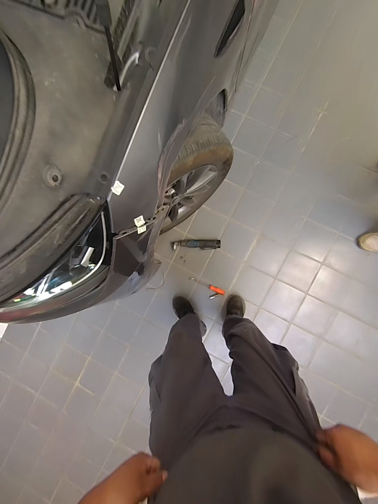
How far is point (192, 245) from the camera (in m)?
1.235
